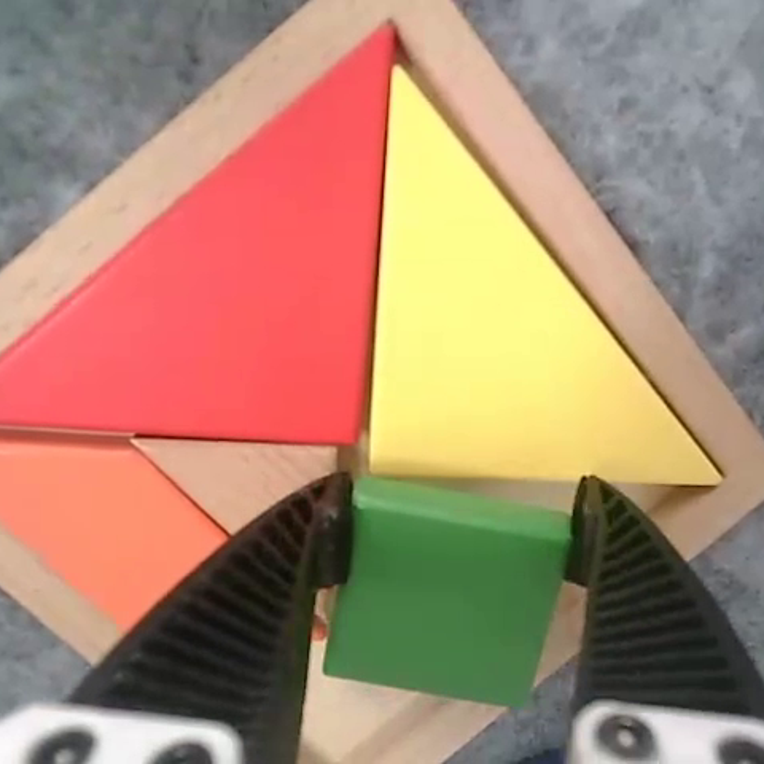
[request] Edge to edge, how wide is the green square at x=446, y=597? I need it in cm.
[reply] Close to 3.4 centimeters.
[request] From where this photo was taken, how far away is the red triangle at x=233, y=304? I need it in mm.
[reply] Looks like 118 millimeters.
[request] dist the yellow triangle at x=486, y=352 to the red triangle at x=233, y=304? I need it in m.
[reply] Close to 0.044 meters.
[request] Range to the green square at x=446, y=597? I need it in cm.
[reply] Roughly 11.9 centimeters from the viewpoint.
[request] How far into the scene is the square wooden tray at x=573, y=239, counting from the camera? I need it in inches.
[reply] 5.0 inches, roughly.
